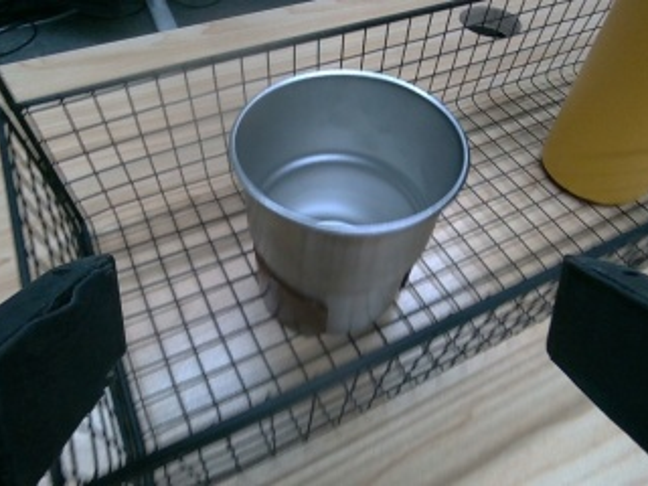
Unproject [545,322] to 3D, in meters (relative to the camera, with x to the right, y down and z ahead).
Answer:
(0.101, 0.037, 0.209)

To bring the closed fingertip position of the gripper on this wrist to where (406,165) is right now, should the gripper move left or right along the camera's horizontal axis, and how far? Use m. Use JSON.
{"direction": "right", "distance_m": 0.033}

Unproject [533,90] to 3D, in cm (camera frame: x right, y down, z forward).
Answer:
(14.4, -10.6, 31.4)

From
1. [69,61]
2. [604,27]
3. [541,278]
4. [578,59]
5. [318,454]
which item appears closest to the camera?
[541,278]

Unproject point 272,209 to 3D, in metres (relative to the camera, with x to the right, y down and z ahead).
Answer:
(-0.015, -0.010, 0.127)

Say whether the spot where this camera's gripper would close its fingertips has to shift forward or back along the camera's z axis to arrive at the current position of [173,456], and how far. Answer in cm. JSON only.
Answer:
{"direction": "back", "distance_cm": 2.2}

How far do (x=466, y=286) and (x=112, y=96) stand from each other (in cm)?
25.1

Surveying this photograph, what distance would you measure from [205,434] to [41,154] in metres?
0.149

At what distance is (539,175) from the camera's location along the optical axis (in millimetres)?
263

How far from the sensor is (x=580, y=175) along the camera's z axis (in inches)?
9.55

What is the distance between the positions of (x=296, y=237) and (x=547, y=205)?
0.583ft

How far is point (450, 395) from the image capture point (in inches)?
7.32

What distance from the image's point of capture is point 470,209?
0.244m

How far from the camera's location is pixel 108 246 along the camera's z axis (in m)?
0.214

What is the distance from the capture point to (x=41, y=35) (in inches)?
55.15

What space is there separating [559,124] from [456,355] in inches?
5.59

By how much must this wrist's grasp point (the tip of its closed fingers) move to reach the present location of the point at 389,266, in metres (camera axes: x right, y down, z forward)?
(0.020, 0.000, 0.030)

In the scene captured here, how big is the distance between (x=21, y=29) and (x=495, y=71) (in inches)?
66.87

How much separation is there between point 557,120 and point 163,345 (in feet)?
0.774

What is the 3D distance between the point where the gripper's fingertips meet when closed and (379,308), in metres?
0.076

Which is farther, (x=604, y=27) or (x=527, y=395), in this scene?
(x=604, y=27)

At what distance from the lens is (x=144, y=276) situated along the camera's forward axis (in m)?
0.206

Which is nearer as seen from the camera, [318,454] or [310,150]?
[318,454]

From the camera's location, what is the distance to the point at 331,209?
0.212 meters

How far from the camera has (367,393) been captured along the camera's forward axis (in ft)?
0.601

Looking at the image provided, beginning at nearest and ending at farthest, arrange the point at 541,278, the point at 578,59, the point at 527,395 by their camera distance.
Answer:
the point at 541,278
the point at 527,395
the point at 578,59

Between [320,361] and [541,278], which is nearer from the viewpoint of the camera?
[541,278]
